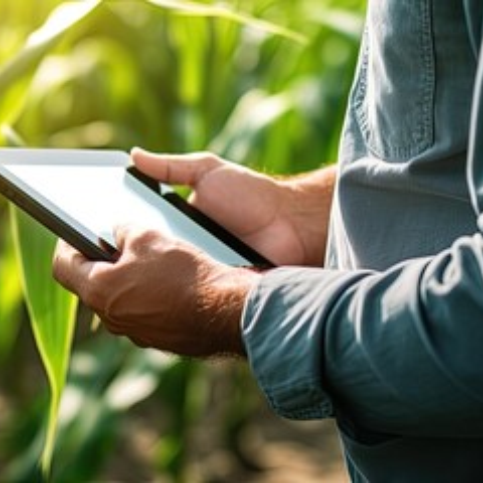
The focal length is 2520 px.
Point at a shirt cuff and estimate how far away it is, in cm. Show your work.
Position in the image: (292, 337)
Edges: (288, 417), (296, 268)
Apparent size = sqrt((296 - 288)^2 + (417 - 268)^2) = 149 px
True size ≈ 9.6 cm
Distance from the camera = focal length * true size / apparent size = 2520 * 9.6 / 149 = 162.4 cm
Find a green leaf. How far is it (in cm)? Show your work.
Position in the image: (45, 312)
Edges: (31, 218), (49, 471)
Apparent size = sqrt((49 - 31)^2 + (471 - 218)^2) = 254 px
True size ≈ 21.1 cm
Distance from the camera = focal length * true size / apparent size = 2520 * 21.1 / 254 = 209.3 cm
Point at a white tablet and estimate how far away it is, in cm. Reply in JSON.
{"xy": [99, 200], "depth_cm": 186.7}
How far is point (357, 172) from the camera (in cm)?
170.6
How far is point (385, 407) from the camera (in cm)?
159.1
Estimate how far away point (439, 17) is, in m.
1.595
